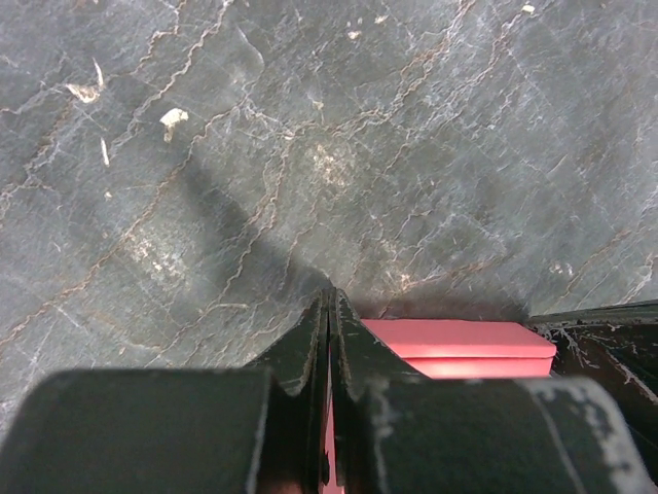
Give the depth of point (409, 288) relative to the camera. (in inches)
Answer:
Approx. 6.3 inches
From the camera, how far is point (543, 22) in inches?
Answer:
Approx. 5.8 inches
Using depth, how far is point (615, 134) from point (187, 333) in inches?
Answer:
Approx. 7.4 inches
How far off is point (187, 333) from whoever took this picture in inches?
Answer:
Approx. 5.6 inches
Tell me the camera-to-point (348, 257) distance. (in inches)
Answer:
Approx. 5.9 inches
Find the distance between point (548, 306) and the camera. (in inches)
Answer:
Approx. 7.1 inches
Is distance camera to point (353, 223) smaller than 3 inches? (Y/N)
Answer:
N
